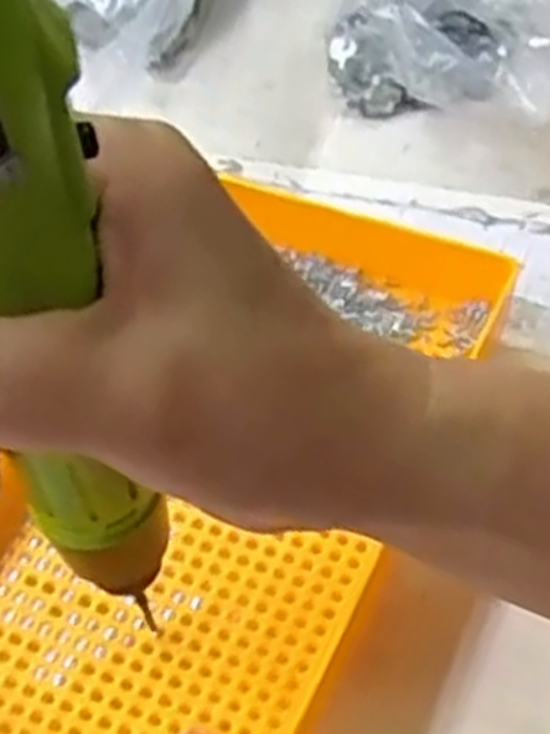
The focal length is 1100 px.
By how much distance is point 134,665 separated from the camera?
0.35 metres

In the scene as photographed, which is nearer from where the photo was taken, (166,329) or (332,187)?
(166,329)

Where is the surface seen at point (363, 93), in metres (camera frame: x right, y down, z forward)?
(0.042, -0.127, 0.543)

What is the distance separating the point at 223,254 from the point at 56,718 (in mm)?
189

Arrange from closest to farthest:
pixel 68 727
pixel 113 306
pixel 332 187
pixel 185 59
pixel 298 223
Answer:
pixel 113 306 → pixel 68 727 → pixel 298 223 → pixel 332 187 → pixel 185 59

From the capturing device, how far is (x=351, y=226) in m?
0.45

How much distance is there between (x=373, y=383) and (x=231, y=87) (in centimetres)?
35.6

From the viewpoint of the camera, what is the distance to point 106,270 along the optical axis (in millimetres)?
210

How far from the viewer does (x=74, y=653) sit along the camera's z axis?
0.36 meters

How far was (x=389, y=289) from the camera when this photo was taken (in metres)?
0.45

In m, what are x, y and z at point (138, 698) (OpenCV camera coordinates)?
(-0.044, 0.105, 0.344)

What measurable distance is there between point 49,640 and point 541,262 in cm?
25.9

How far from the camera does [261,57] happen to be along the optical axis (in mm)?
566

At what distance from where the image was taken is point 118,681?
348 mm

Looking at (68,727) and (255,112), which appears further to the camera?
(255,112)

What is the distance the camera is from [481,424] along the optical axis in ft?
0.80

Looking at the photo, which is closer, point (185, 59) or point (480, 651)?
point (480, 651)

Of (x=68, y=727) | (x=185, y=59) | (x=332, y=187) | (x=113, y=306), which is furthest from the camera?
(x=185, y=59)

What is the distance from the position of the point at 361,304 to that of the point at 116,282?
9.61 inches

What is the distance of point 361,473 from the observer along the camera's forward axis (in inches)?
9.12

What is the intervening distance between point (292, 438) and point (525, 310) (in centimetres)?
26.3

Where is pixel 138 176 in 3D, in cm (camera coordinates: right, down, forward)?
(-2.5, -3.5, 21.7)

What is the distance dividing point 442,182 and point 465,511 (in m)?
0.28
